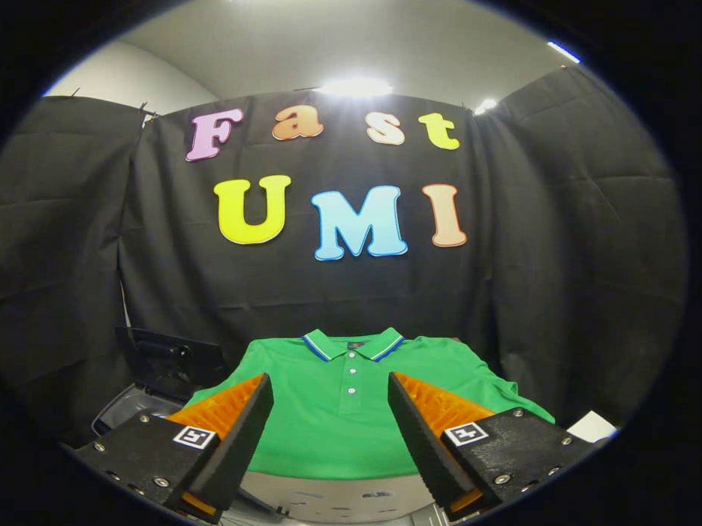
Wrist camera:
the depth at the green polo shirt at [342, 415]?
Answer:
Around 8.3 inches.
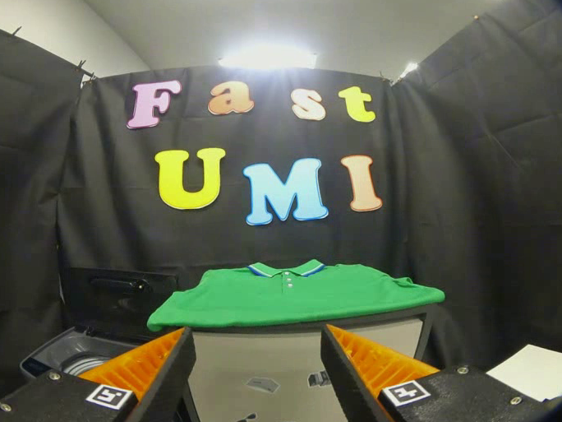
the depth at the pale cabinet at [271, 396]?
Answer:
Around 11.9 inches.
